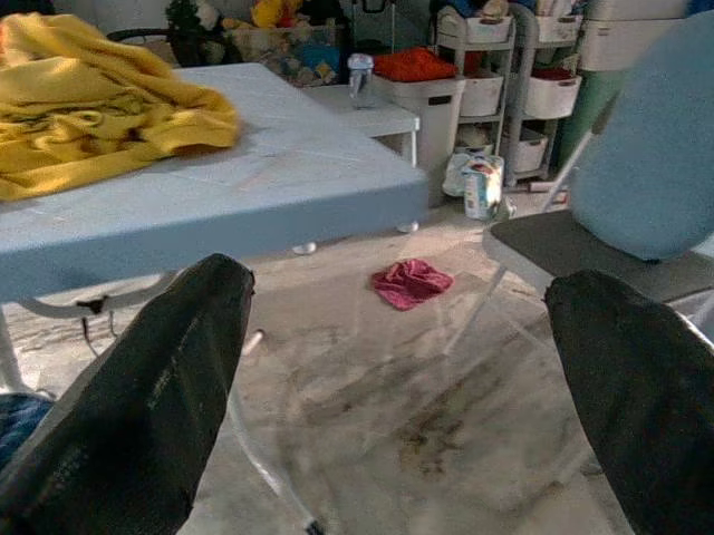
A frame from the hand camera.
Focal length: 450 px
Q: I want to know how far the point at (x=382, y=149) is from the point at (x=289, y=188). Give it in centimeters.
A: Roughly 13.8 cm
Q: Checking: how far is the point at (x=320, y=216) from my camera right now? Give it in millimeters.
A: Roughly 376 mm
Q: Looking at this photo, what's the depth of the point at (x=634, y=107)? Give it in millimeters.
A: Roughly 884 mm
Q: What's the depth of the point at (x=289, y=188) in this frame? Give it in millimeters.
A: Roughly 386 mm
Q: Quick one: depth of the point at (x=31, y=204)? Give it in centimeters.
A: Roughly 35.8 cm
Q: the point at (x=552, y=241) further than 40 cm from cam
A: Yes
